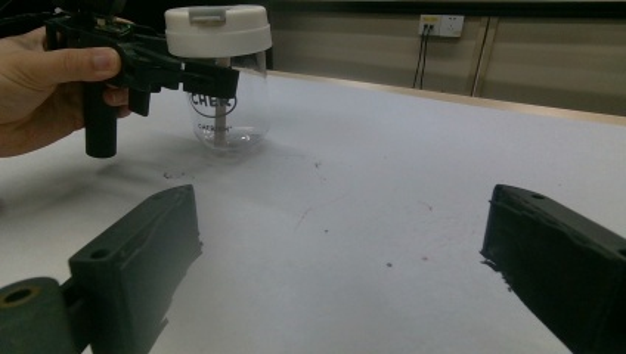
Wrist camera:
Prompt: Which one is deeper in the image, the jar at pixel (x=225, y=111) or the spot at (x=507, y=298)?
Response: jar at pixel (x=225, y=111)

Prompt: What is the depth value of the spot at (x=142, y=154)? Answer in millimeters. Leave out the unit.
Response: 309

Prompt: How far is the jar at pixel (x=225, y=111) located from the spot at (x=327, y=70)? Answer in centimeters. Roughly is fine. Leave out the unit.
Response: 146

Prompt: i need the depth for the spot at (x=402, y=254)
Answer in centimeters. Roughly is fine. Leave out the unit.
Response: 19

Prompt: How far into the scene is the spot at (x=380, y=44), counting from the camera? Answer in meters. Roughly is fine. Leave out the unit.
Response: 1.47

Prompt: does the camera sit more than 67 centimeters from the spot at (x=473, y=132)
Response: no

